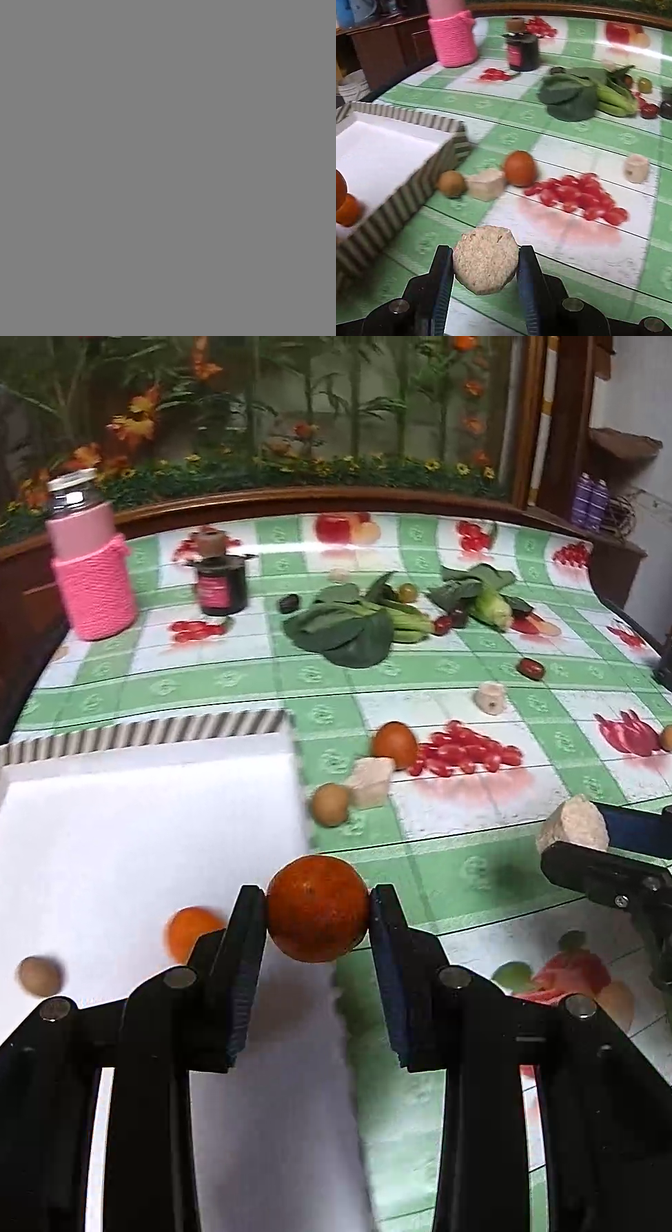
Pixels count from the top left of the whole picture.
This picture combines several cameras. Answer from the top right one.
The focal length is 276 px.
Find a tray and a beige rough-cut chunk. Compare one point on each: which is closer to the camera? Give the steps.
Tray: at (404, 206), depth ~ 22.8 cm
Beige rough-cut chunk: at (486, 265), depth ~ 10.7 cm
Depths: 10.7 < 22.8
Closer to the camera: beige rough-cut chunk
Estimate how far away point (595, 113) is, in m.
0.321
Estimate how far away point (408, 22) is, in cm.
124.9
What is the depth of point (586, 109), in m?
0.307
